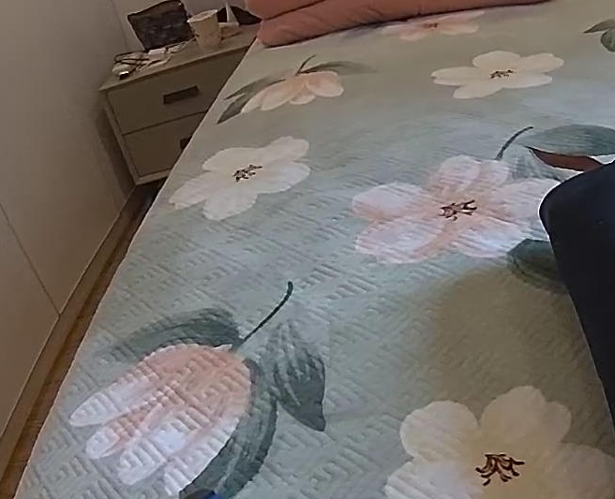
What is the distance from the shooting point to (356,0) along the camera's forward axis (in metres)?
1.38

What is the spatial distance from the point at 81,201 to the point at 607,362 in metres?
1.70

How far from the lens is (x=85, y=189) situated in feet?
6.23

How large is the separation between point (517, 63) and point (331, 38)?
47.3cm

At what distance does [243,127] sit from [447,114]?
308 millimetres

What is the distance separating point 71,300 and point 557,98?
1.33 m

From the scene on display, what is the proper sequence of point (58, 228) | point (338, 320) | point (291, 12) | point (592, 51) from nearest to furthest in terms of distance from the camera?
point (338, 320)
point (592, 51)
point (291, 12)
point (58, 228)

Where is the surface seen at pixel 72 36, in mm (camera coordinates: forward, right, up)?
(1916, -700, 620)

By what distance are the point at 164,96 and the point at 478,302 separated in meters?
1.65

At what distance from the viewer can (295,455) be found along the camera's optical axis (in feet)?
1.49

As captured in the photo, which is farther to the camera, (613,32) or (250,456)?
(613,32)

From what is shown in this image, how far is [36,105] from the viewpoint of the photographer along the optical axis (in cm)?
170.6

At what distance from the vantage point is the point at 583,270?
43.6cm

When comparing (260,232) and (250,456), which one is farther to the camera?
(260,232)

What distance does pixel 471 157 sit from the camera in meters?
0.75

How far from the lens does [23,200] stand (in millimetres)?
1612

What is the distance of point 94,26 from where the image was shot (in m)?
2.04

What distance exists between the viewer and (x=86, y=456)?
514 mm

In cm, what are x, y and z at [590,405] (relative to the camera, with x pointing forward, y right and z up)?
(41.5, 17.8, -9.9)

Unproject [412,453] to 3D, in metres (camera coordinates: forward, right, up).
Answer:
(0.426, 0.064, -0.128)

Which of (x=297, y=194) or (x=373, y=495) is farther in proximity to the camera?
(x=297, y=194)

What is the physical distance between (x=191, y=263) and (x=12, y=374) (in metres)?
0.94

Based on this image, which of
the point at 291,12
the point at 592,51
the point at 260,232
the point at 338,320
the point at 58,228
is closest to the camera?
the point at 338,320
